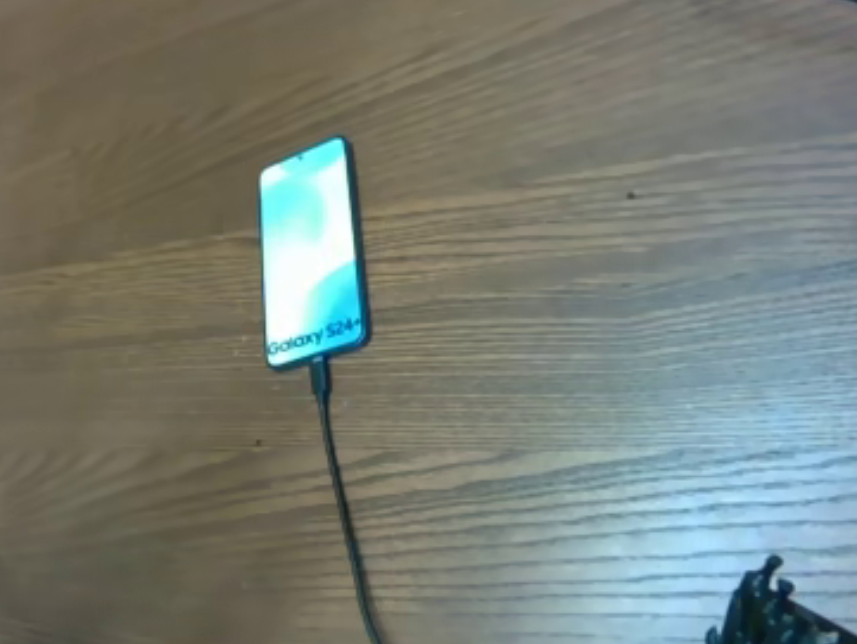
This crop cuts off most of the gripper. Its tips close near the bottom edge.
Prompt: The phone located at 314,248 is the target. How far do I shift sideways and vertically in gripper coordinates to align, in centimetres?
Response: left 2.6 centimetres, down 8.9 centimetres

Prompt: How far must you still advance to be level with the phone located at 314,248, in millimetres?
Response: 426 millimetres

